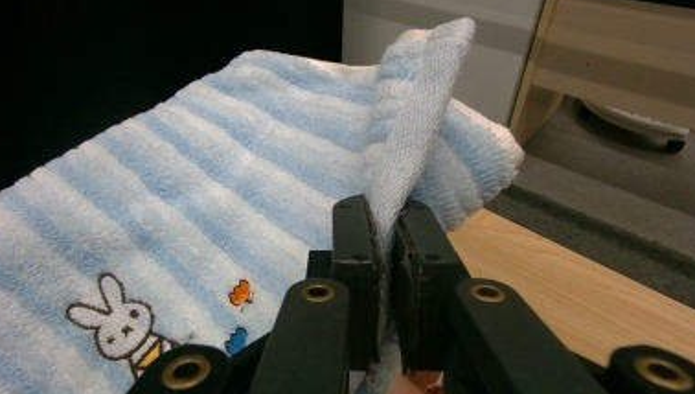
What's the range from the camera to pixel (603, 280) (centimetres)? A rough figure will do. -> 36
depth from camera for pixel (59, 120)
Use centimetres. A rough figure will do. -> 92
How far does pixel (569, 61) lie from the point of view of this shot (centimetres)? A rough figure will do. -> 116
In terms of distance from the camera, does pixel (13, 104) exceed pixel (309, 170)? -> Yep.
In this picture, how far from the camera is pixel (30, 350) (centimetres)? A rough figure will do. -> 10
